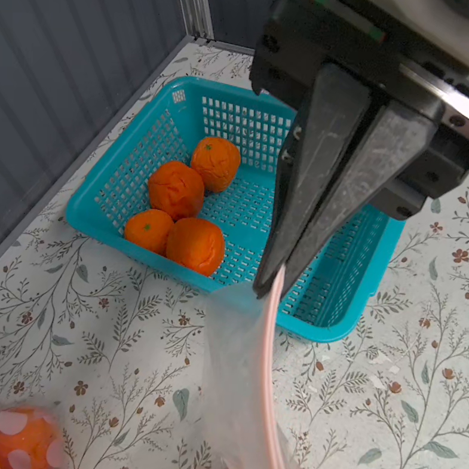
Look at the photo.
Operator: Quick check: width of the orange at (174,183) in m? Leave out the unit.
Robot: 0.074
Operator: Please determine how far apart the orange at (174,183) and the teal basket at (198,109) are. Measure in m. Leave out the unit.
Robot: 0.126
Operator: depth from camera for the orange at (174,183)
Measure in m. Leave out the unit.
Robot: 0.515
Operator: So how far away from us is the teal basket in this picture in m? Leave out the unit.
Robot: 0.566
